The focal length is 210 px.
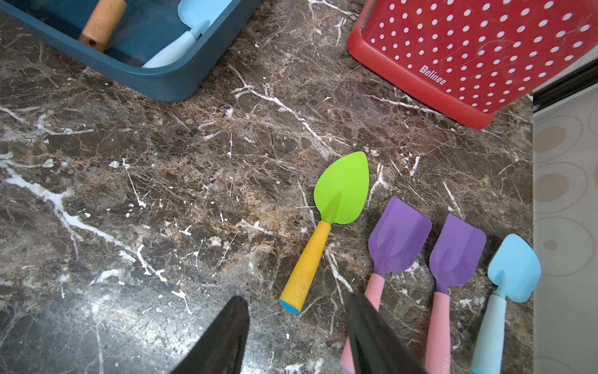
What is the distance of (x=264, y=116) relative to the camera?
304 mm

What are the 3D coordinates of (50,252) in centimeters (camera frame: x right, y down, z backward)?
(-25.4, 6.3, -21.4)

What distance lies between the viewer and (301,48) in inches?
13.81

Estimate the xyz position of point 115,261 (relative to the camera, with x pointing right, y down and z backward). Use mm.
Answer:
(-196, 75, -223)

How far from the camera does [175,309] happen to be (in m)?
0.224

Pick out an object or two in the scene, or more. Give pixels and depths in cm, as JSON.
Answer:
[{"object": "outer pale-blue shovel", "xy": [513, 268], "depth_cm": 30.6}, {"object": "yellow-handled green shovel", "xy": [327, 222], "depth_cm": 26.9}]

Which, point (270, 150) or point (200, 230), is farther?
point (270, 150)

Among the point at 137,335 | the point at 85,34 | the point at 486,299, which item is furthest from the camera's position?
the point at 486,299

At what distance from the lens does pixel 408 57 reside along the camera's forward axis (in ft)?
1.042

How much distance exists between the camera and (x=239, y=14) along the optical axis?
28.4 centimetres

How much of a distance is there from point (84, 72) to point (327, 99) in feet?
1.074

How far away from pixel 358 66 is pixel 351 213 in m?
0.247

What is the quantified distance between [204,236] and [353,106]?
284 mm

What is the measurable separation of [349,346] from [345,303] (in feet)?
0.141

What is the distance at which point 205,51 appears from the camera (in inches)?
9.83

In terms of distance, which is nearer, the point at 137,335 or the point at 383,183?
the point at 137,335

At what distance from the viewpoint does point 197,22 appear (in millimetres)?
306

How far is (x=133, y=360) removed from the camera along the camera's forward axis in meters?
0.206
